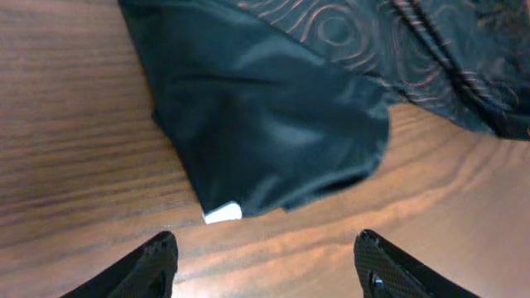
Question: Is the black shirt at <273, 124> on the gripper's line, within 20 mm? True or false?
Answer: True

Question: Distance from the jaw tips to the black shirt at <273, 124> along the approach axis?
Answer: Around 104 mm

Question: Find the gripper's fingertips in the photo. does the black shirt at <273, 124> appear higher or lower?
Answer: Higher

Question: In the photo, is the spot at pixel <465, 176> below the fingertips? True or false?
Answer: False

